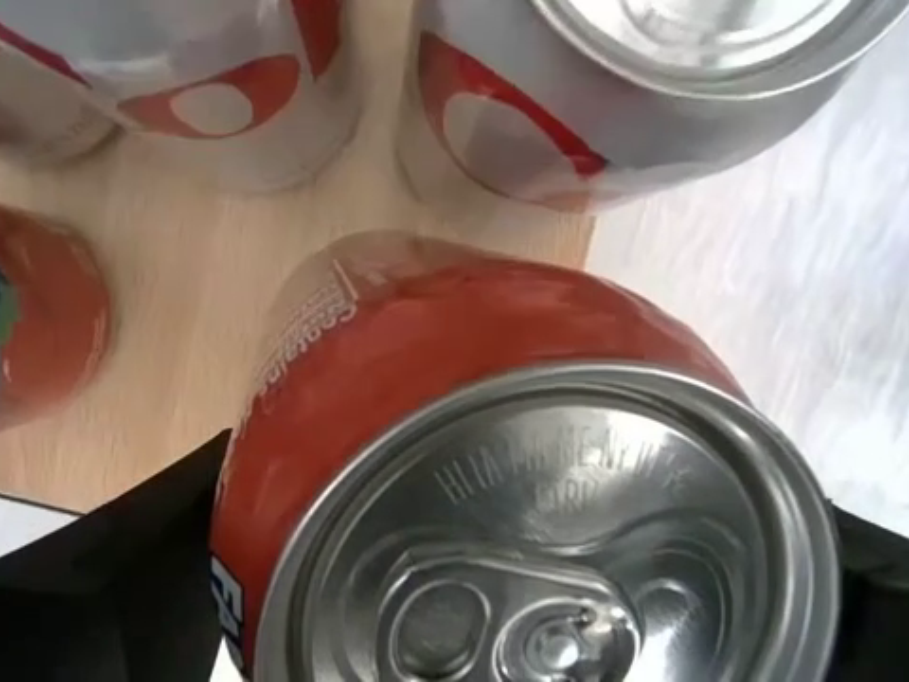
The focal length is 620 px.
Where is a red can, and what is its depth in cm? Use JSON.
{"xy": [525, 472], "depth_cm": 6.4}
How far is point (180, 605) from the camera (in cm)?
7.4
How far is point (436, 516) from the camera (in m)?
0.06
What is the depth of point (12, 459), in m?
0.20
